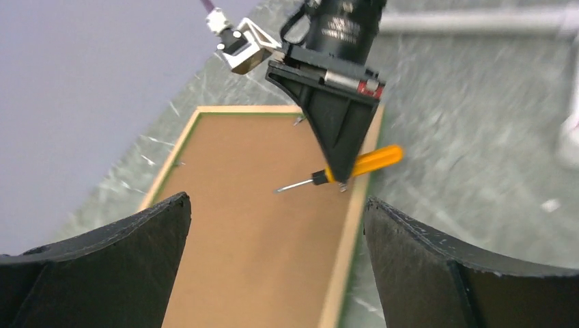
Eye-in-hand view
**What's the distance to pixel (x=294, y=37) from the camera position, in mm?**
about 582 mm

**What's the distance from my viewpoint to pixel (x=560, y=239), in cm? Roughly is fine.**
about 26 cm

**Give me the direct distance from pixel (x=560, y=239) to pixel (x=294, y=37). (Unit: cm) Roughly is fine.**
about 51 cm

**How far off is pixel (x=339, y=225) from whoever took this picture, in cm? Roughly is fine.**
about 33 cm

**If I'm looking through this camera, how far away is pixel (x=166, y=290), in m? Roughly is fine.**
about 0.12 m

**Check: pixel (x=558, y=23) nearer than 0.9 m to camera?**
yes

